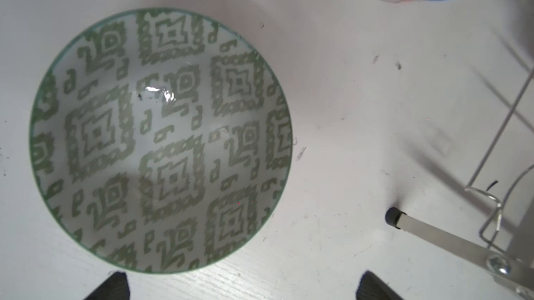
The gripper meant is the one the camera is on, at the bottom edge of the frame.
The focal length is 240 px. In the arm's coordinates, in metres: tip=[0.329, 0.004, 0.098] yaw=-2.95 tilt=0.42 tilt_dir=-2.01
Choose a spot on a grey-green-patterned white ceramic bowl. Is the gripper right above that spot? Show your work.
Grey-green-patterned white ceramic bowl: pixel (161, 123)
Going straight down, the gripper lands at: (223, 238)
Error right in the image: about -0.032 m
Error up in the image: about 0.056 m
Image right, in the arm's axes = (cos(yaw), sin(yaw)) = (cos(-2.95), sin(-2.95)) = (-0.982, -0.190)
Image up, in the arm's axes = (-sin(yaw), cos(yaw)) = (0.190, -0.982)
Move = error right * image right + error up * image up = -0.032 * (-0.982, -0.190) + 0.056 * (0.190, -0.982) = (0.042, -0.049) m
Goal = tip + move = (0.329, 0.004) + (0.042, -0.049) = (0.371, -0.045) m
Length of the move = sqrt(0.042^2 + (-0.049)^2) = 0.065 m
Lined up (within 0.02 m)? 0.065 >= 0.02, so no
